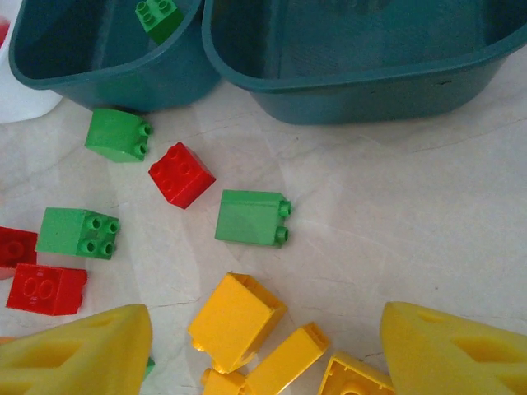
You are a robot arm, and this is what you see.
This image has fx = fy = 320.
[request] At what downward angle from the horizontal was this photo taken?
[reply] 66 deg
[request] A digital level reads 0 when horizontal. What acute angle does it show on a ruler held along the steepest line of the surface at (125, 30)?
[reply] 2 deg
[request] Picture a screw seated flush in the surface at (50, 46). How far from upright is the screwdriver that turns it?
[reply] 82 deg
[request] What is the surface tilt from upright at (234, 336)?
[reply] 89 deg
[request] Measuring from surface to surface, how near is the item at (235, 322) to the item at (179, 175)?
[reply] 0.06 meters
